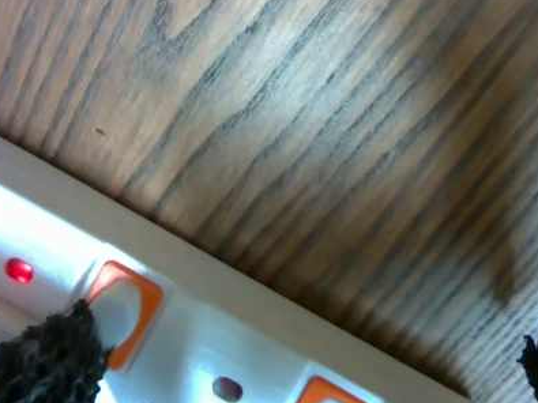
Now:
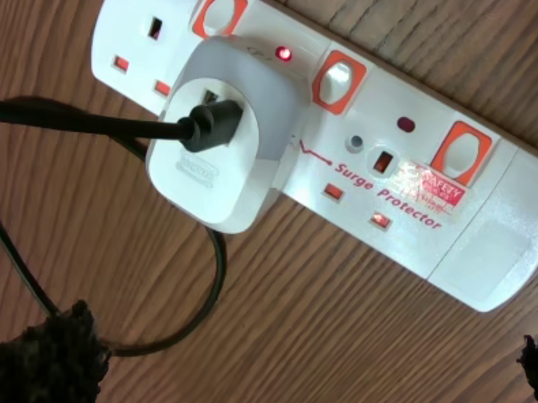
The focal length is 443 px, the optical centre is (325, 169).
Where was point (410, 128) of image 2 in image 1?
[235, 396]
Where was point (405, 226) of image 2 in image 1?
out of view
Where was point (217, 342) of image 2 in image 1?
out of view
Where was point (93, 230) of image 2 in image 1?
out of view
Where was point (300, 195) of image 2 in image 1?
out of view
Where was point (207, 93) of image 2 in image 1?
out of view
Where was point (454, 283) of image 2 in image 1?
out of view
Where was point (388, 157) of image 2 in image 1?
out of view
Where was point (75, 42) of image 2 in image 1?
out of view
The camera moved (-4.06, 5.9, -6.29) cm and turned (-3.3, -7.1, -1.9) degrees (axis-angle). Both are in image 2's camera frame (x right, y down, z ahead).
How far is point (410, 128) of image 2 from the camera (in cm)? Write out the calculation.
In image 1: (235, 396)
Lens distortion: small
With the camera's turn undone = (235, 396) rotated by (3.3, 7.1, 1.9) degrees = (286, 359)
Parallax in y = 359 − 128 = 231 px
Pixels from centre = 359 − 169 = 190 px
Depth = (focal length × move down − pixels from centre × move ahead) ÷ parallax = (443 × 5.9 − 190 × (-6.29)) ÷ 231 = (2613.7 − (-1195.1)) ÷ 231 = 3808.8 ÷ 231 = 16.5 cm
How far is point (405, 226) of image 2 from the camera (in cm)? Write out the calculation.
In image 1: out of view, so can't triangulate
Depth ≈ 17.6 cm
